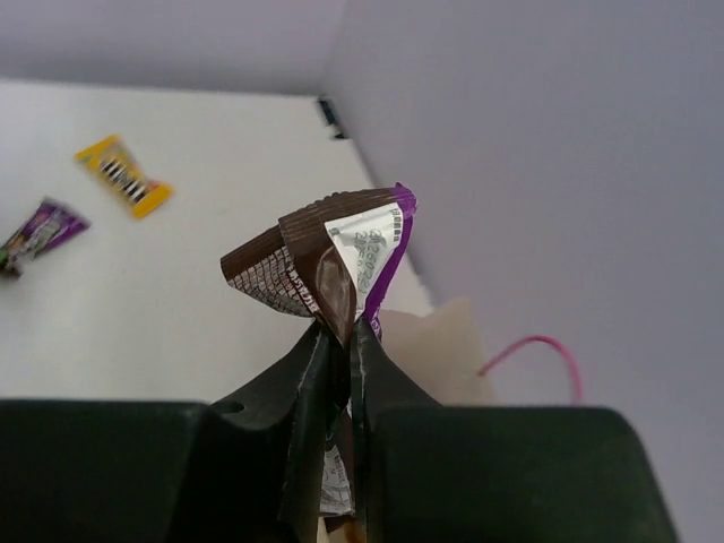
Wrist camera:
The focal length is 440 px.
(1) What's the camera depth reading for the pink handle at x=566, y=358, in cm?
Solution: 54.7 cm from the camera.
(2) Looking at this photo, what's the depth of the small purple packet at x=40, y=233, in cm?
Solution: Approximately 52.1 cm.
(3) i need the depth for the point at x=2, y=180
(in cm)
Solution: Estimated at 56.3 cm.
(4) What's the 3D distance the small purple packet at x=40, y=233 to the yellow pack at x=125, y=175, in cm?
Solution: Around 13.5 cm, point to point.
